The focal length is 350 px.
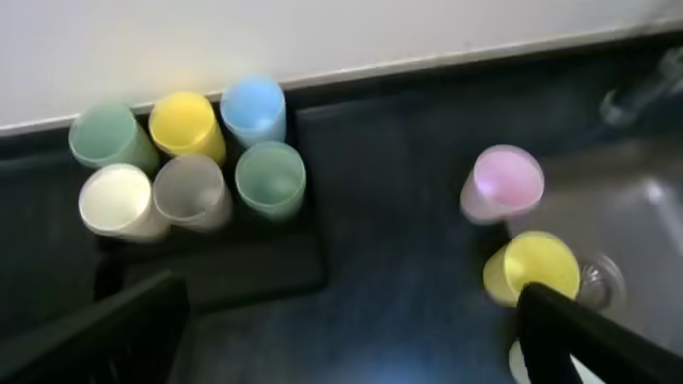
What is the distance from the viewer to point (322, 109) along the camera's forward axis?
1.697 ft

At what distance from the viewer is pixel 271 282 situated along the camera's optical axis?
0.424 m

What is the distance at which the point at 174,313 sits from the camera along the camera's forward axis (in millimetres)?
93

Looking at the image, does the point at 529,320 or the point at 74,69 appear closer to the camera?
the point at 529,320

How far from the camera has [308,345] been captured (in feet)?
1.305

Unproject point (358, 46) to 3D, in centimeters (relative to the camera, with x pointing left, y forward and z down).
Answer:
(-2.9, 41.8, -17.8)

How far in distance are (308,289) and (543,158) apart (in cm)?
39.7

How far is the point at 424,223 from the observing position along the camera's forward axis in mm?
464

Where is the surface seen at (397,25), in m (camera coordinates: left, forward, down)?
(-0.074, 0.400, -0.195)

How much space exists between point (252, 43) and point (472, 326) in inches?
16.35

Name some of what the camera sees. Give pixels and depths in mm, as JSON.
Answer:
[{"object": "yellow cup", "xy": [533, 268], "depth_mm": 372}, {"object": "black tray", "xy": [247, 271], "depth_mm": 427}, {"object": "pink cup", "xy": [502, 181], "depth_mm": 416}]

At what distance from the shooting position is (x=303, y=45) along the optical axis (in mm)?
398

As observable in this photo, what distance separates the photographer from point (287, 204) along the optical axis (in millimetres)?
380

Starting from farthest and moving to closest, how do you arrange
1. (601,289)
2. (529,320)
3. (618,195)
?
(618,195) → (601,289) → (529,320)

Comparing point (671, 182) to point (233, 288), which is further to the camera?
point (671, 182)

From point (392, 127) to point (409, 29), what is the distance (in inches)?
5.90

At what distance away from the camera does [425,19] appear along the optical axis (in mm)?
401

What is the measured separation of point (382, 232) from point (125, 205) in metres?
0.305
